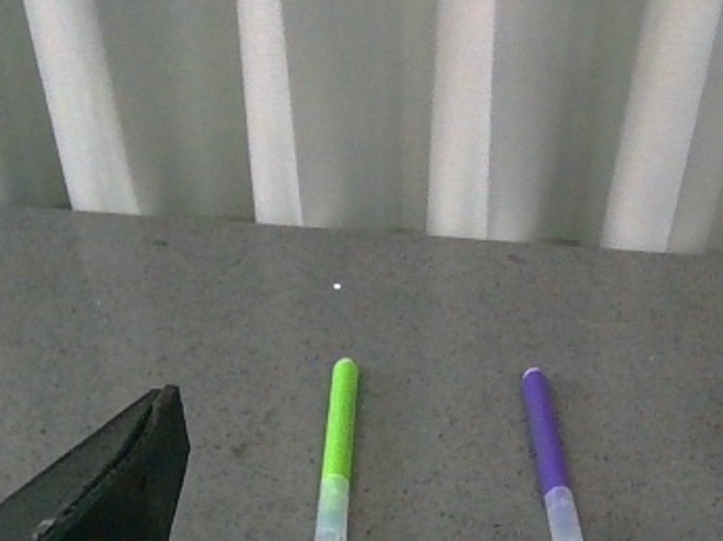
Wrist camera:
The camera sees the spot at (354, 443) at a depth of 49.1 centimetres.
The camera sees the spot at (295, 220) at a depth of 71.0 centimetres.
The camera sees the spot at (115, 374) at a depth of 55.0 centimetres.
